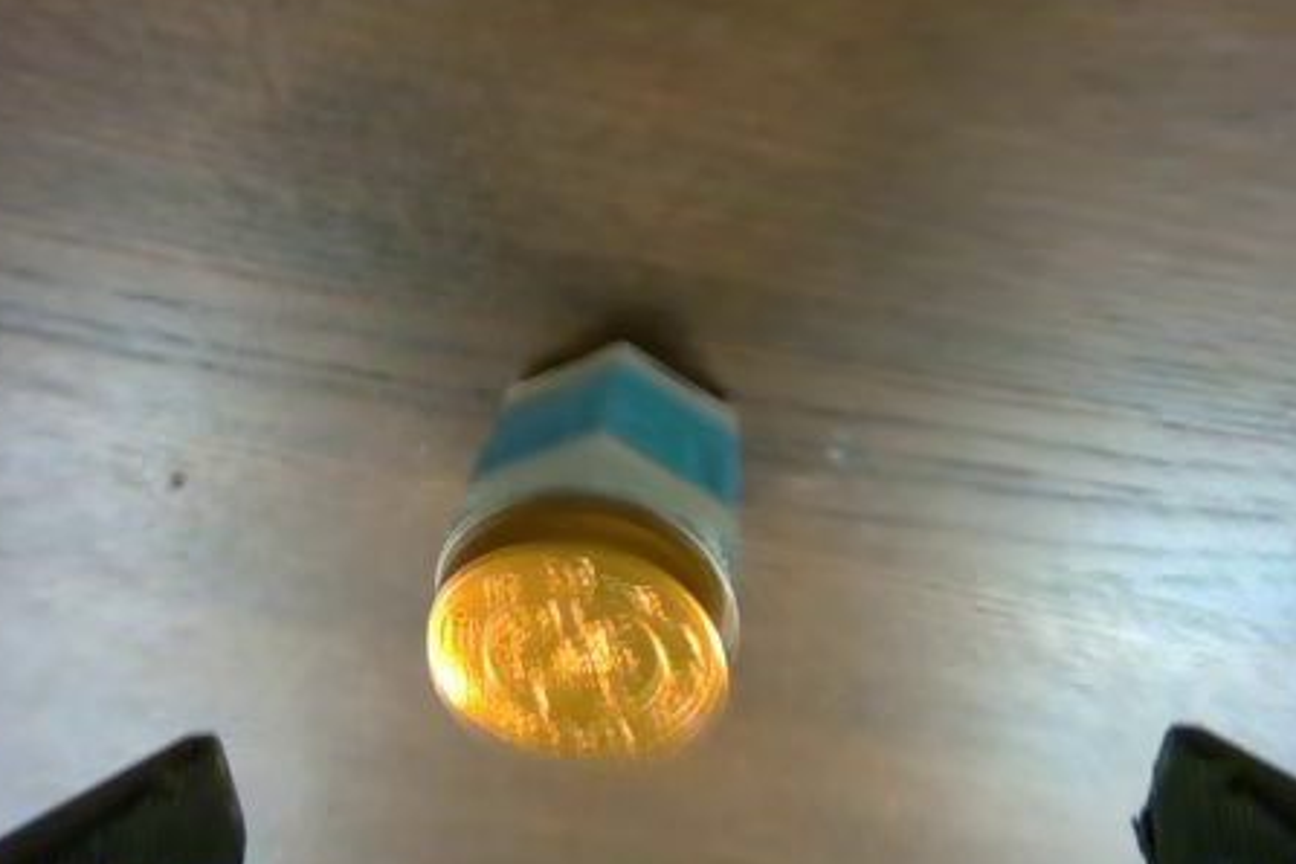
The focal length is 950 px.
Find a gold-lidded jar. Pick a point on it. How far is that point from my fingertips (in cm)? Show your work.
Where the fingertips would meet: at (692, 783), depth ≈ 9.5 cm
Gold-lidded jar: at (587, 604), depth ≈ 11.0 cm
Ahead = object depth - fingertip depth = 11.0 - 9.5 = 1.5 cm
Right of the fingertips ≈ -1.2 cm
Down from the fingertips ≈ -1.6 cm
Total distance = sqrt(ahead^2 + right^2 + down^2) = sqrt(1.5^2 + (-1.2)^2 + (-1.6)^2) = 2.5 cm
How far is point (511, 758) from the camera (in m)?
0.206
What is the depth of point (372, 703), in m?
0.199
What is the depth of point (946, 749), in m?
0.197
